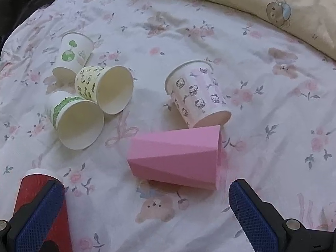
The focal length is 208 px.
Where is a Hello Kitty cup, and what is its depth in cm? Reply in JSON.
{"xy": [197, 95], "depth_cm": 22.0}
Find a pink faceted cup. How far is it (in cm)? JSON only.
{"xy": [178, 159], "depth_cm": 19.1}
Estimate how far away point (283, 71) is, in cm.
24.9
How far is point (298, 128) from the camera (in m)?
0.203
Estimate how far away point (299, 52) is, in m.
0.253
